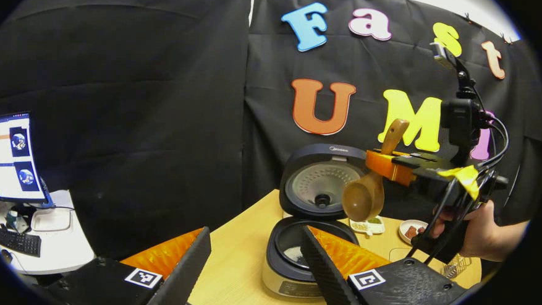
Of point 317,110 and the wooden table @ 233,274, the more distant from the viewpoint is point 317,110.
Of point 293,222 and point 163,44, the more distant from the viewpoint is point 163,44.
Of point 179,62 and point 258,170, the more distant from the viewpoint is point 258,170.
